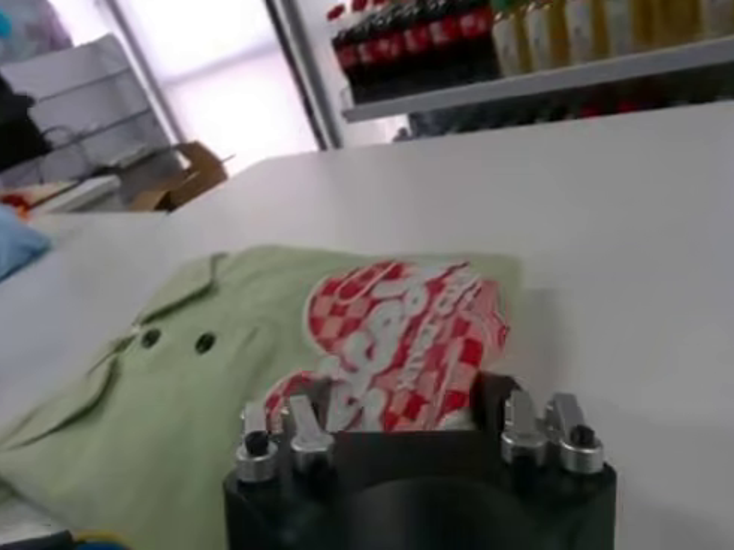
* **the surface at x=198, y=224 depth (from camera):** 0.64m
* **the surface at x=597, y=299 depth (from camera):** 0.27m
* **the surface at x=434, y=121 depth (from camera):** 1.45m
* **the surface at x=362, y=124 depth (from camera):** 2.12m
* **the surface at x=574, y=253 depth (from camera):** 0.31m
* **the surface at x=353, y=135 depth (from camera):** 2.18m
